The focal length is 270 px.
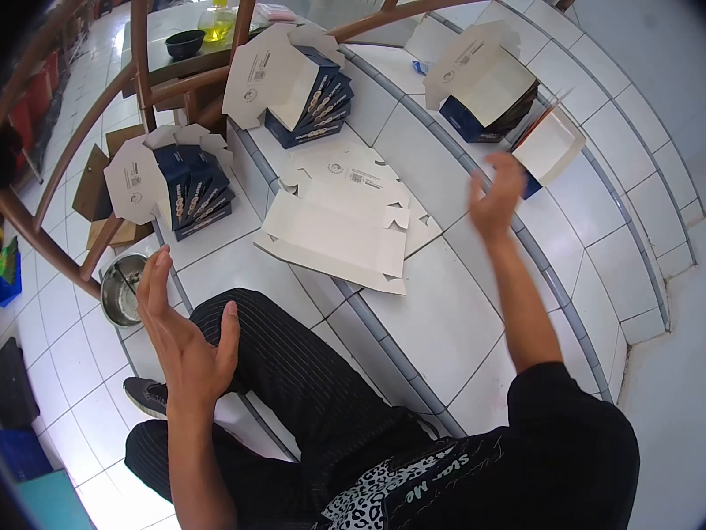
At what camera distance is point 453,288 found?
59.2 cm

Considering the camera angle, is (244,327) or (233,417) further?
(233,417)

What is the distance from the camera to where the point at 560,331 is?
46.5 centimetres

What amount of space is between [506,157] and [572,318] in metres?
0.394

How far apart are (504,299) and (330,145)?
1.737 ft

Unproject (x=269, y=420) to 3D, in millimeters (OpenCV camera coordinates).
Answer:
(-191, 342, 510)

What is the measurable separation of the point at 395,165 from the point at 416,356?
1.554 ft

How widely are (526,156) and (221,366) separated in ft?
2.166

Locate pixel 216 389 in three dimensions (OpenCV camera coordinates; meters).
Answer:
(-0.141, 0.124, 0.228)

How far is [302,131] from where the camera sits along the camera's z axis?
567 millimetres

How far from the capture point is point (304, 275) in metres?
0.653

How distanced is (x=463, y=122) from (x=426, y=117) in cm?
8.6

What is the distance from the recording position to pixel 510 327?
36.1 cm

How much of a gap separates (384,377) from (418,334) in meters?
0.164

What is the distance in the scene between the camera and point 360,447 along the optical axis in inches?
14.95

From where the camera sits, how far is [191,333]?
20.8 centimetres

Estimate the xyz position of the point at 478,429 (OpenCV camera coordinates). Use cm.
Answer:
(26.2, 35.2, 45.3)

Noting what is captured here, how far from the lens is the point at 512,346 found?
35.8 cm

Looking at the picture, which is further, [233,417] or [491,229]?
[233,417]

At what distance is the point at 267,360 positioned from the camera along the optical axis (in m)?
0.392
